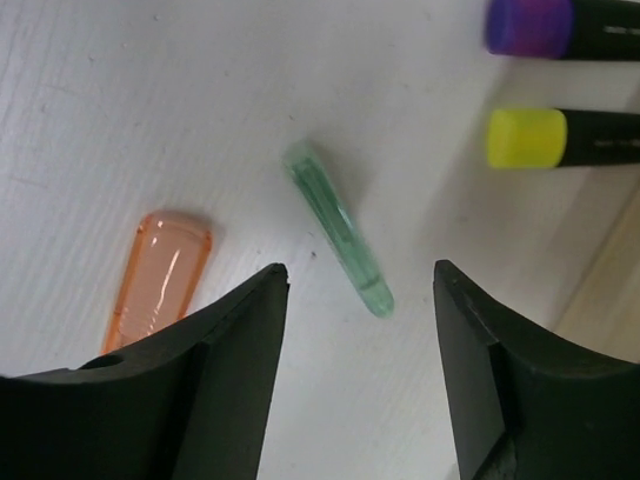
**Question:** Counting the yellow-capped highlighter seen at (580, 137) and the green cap seen at (339, 227), how many lie further right in the image than the green cap seen at (339, 227): one or none?
[A] none
[B] one
**Answer:** [B]

**Question:** Which way does the purple-capped highlighter seen at (585, 26) travel if it's shoved outward, away from the photo's middle, right or left?
[A] right
[B] left
**Answer:** [A]

**Question:** To blur out the yellow-capped highlighter seen at (580, 137) for privacy, which half of the image should I blur, right or left?
[A] left
[B] right
**Answer:** [B]

**Question:** If the orange cap seen at (158, 280) is to end up where the green cap seen at (339, 227) is now, must it go left or right in the camera view?
[A] right
[B] left
**Answer:** [A]

**Question:** Scanning upward from the bottom edge of the image, which of the yellow-capped highlighter seen at (580, 137) or the orange cap seen at (158, 280) do you hit first?
[A] the orange cap
[B] the yellow-capped highlighter
**Answer:** [A]

**Question:** To tow the purple-capped highlighter seen at (585, 26) over to the orange cap seen at (158, 280), which way should the robot drag it, left or right?
[A] right
[B] left
**Answer:** [B]

